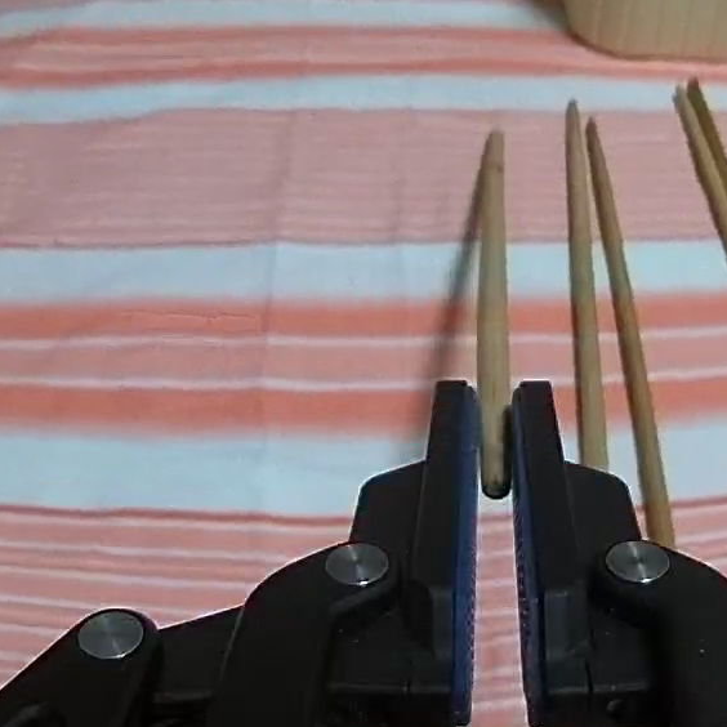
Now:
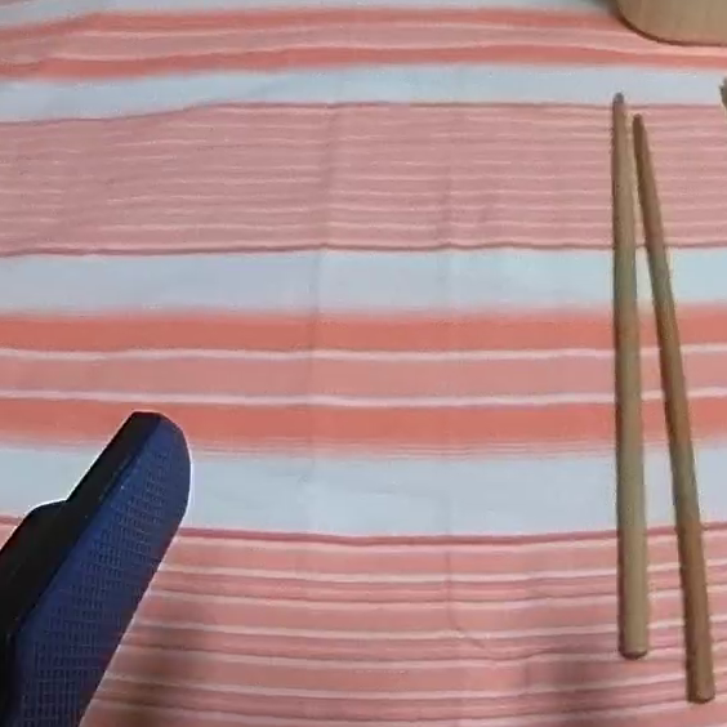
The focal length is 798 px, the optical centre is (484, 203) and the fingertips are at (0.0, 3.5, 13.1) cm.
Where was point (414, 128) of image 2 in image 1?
[368, 132]
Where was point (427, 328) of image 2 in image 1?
[381, 315]
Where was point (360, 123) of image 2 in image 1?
[315, 127]
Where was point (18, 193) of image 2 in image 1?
out of view
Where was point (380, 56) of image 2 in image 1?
[336, 67]
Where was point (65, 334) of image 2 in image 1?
[17, 323]
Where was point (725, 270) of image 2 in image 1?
[682, 260]
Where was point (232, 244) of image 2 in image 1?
[186, 238]
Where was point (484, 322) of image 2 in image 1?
[438, 310]
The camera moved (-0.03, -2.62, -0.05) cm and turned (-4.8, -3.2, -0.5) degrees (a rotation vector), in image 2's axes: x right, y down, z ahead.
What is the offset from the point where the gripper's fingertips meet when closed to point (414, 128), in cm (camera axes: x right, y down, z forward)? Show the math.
Same point in image 1: (368, 132)
Lens distortion: small
With the camera's turn undone = (368, 132) rotated by (4.8, 3.2, 0.5) degrees = (413, 64)
Parallax in y = 64 - 128 = -64 px
Pixels from centre = 64 - 203 = -139 px
Depth = (focal length × move down - pixels from centre × move ahead) / parallax = (798 × (-2.62) - (-139) × (-0.05)) / (-64) = (-2090.76 - 6.95) / (-64) = -2097.71 / (-64) = 32.8 cm
Right of the camera = (x - centre x) × depth / focal length = (414 - 484) × 32.8 / 798 = -2.9 cm
Down from the camera = (y - centre y) × depth / focal length = (128 - 203) × 32.8 / 798 = -3.1 cm
Offset = (right, down, depth) - fingertips = (-2.9, -3.1, 32.8) - (0.0, 3.5, 13.1) = (-2.9, -6.6, 19.7) cm
Would closing now pinch that exact spot? no
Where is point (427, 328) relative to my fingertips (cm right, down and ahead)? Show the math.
Same point in image 1: (381, 315)
Lens distortion: small
With the camera's turn undone = (381, 315) rotated by (4.8, 3.2, 0.5) degrees = (426, 246)
Parallax in y = 246 - 328 = -82 px
Pixels from centre = 246 - 203 = 43 px
Depth = (focal length × move down - pixels from centre × move ahead) / parallax = (798 × (-2.62) - 43 × (-0.05)) / (-82) = (-2090.76 - (-2.15)) / (-82) = -2088.61 / (-82) = 25.5 cm
Right of the camera = (x - centre x) × depth / focal length = (427 - 484) × 25.5 / 798 = -1.8 cm
Down from the camera = (y - centre y) × depth / focal length = (328 - 203) × 25.5 / 798 = 4.0 cm
Offset = (right, down, depth) - fingertips = (-1.8, 4.0, 25.5) - (0.0, 3.5, 13.1) = (-1.8, 0.5, 12.4) cm
Would closing now pinch that exact spot? no
